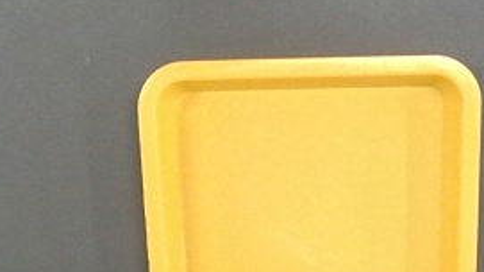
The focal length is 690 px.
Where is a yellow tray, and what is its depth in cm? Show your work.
Position in the image: (311, 185)
Opposite edges: (150, 260), (475, 253)
Span in the image = sqrt((475 - 150)^2 + (260 - 253)^2) = 325 px
Real span ≈ 26.3 cm
Depth = focal length * real span / span in the image = 690 * 26.3 / 325 = 55.8 cm
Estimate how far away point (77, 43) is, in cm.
55.5
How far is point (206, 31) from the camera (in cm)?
55.1
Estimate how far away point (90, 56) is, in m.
0.557
